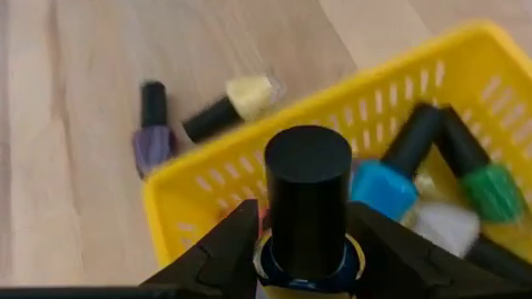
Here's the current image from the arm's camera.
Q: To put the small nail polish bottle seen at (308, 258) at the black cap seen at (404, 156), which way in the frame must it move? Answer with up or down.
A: Up.
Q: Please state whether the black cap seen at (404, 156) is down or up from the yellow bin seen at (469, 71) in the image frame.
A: Down.
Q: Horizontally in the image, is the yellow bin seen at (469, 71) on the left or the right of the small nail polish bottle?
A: Right.
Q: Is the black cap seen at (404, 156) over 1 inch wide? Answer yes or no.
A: No.
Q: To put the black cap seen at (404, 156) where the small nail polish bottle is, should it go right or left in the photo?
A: Left.
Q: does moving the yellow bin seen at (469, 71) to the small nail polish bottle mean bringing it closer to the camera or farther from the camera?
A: Closer.
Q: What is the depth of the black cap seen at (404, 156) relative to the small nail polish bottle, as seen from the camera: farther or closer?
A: Farther.
